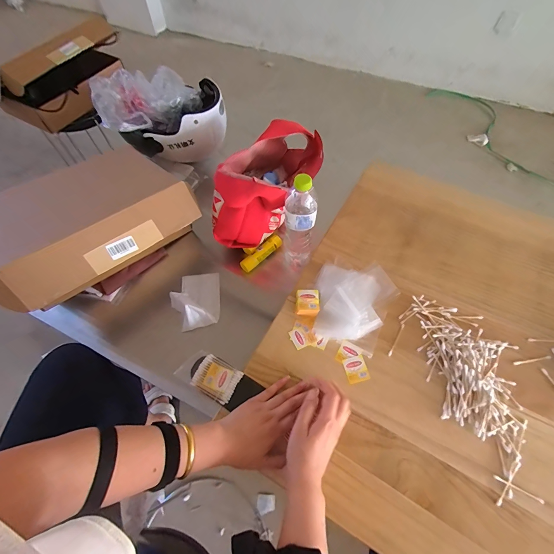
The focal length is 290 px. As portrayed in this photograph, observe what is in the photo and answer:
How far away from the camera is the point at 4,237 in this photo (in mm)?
1261

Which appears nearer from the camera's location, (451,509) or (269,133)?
(451,509)

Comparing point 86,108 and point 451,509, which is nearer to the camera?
point 451,509

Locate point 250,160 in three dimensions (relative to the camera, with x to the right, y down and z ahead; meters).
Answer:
(-0.062, -0.266, 0.672)

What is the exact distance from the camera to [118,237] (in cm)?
55.9

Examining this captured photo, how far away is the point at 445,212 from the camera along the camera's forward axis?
712 millimetres

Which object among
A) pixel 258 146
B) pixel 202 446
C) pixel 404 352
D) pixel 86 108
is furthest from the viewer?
pixel 86 108

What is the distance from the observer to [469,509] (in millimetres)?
422

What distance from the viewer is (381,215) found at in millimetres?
700

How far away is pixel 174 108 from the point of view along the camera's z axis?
765 millimetres

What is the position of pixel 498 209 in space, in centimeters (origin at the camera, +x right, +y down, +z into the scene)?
(54.3, -16.6, 72.1)

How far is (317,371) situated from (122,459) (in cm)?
31.6

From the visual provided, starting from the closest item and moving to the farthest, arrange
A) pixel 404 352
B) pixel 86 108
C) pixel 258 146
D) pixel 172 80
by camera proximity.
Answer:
pixel 404 352, pixel 258 146, pixel 172 80, pixel 86 108

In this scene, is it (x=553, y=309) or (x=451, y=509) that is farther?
(x=553, y=309)

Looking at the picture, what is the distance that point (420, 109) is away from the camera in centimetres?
178.8

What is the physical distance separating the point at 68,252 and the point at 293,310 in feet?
1.35

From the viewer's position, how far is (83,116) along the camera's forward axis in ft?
3.10

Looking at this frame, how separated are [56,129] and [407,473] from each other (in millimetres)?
1250

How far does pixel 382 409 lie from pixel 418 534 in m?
0.16

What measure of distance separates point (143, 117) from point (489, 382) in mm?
929

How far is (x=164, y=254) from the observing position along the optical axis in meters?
0.71

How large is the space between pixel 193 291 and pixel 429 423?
517 millimetres

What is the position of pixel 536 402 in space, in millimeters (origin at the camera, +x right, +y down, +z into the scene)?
(434, 210, 492)
